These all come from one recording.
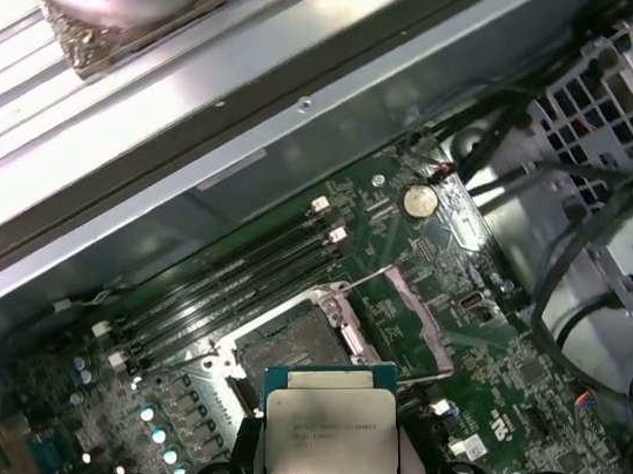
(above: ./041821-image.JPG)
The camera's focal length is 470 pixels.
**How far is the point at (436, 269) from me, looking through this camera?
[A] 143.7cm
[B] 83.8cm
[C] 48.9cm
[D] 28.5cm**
D

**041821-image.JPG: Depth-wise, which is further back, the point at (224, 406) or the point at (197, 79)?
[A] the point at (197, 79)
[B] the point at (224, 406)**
A

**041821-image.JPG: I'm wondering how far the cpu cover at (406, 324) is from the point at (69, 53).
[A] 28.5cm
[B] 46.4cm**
A

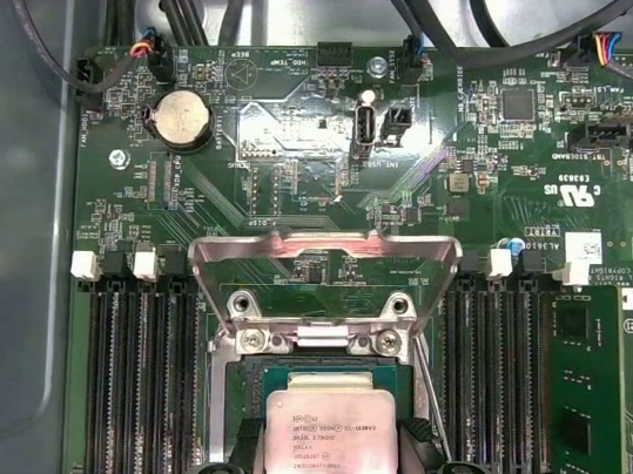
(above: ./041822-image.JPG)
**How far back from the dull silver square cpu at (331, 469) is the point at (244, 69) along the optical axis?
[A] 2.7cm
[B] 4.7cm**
A

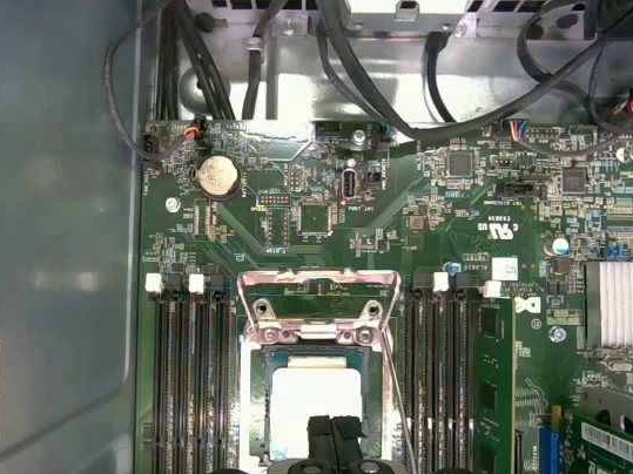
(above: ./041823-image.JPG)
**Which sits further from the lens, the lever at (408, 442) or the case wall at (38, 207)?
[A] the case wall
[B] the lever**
B

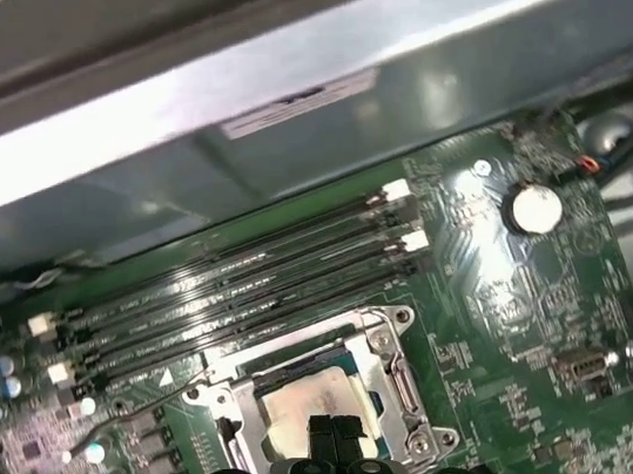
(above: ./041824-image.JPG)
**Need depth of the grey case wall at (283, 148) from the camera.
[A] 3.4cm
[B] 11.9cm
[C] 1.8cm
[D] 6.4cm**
B

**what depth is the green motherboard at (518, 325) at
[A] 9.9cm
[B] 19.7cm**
B

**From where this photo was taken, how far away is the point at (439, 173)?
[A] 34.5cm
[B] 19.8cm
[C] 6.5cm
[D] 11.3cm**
B

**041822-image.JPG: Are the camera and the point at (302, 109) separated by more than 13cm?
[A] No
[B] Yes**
B

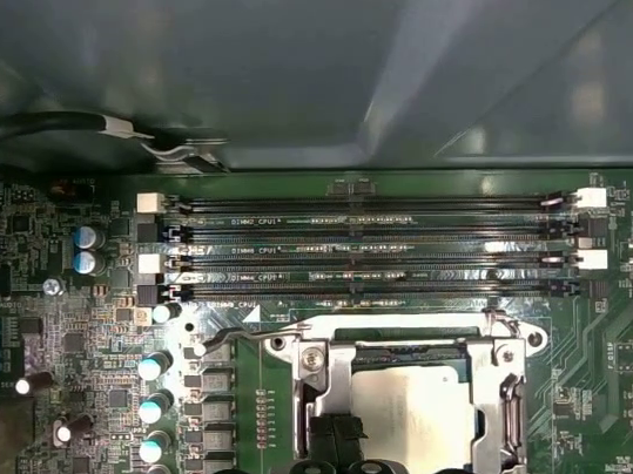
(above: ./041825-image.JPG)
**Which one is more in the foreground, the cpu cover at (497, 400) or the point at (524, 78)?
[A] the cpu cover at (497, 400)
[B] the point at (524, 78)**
B

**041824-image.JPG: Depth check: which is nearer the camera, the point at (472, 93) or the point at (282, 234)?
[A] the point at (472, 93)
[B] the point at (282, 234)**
A

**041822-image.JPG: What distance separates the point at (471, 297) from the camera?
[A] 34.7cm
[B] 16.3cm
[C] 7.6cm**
B

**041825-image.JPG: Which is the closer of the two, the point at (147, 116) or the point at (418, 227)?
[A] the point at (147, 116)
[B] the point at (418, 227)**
A

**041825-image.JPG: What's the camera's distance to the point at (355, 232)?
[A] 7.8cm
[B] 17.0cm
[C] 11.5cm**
B

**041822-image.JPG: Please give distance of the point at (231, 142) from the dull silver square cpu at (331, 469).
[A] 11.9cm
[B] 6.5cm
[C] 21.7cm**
A

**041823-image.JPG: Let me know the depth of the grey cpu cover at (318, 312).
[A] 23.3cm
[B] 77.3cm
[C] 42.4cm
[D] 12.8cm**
A

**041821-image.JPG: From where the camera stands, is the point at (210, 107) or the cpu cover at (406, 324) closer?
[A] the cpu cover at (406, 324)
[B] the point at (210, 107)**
B

